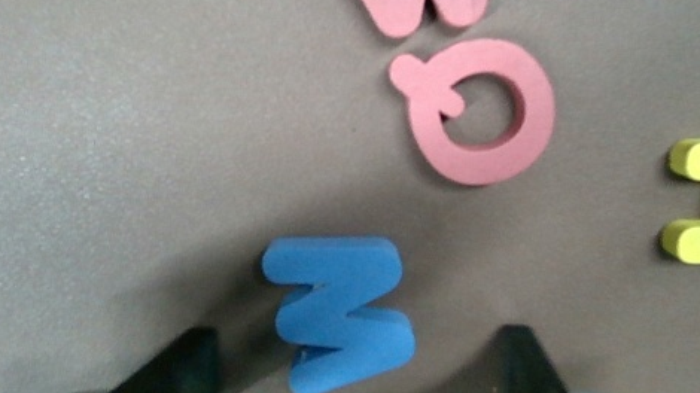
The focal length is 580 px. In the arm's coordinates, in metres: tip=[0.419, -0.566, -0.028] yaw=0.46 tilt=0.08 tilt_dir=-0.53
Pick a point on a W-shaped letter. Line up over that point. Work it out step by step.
W-shaped letter: pixel (352, 341)
Going straight down, the gripper lands at: (358, 357)
Error right in the picture ≈ -0.001 m
Error up in the picture ≈ 0.018 m
Picture right, in the arm's axes = (cos(yaw), sin(yaw)) = (cos(0.46), sin(0.46)) = (0.896, 0.444)
Picture up, in the arm's axes = (-sin(yaw), cos(yaw)) = (-0.444, 0.896)
Move = error right × picture right + error up × picture up = -0.001 × (0.896, 0.444) + 0.018 × (-0.444, 0.896) = (-0.009, 0.016) m
Goal = tip + move = (0.419, -0.566) + (-0.009, 0.016) = (0.410, -0.550) m
Length of the move = √((-0.009)² + 0.016²) = 0.018 m
Already lined up (within 0.02 m)? 0.018 < 0.02, so yes
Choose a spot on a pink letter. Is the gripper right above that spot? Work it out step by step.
Pink letter: pixel (425, 84)
Going straight down, the gripper lands at: (358, 357)
Error right in the picture ≈ 0.017 m
Error up in the picture ≈ 0.079 m
Picture right, in the arm's axes = (cos(yaw), sin(yaw)) = (cos(0.46), sin(0.46)) = (0.896, 0.444)
Picture up, in the arm's axes = (-sin(yaw), cos(yaw)) = (-0.444, 0.896)
Move = error right × picture right + error up × picture up = 0.017 × (0.896, 0.444) + 0.079 × (-0.444, 0.896) = (-0.020, 0.078) m
Goal = tip + move = (0.419, -0.566) + (-0.020, 0.078) = (0.399, -0.488) m
Length of the move = √((-0.020)² + 0.078²) = 0.081 m
Lined up (within 0.02 m)? 0.081 ≥ 0.02, so no
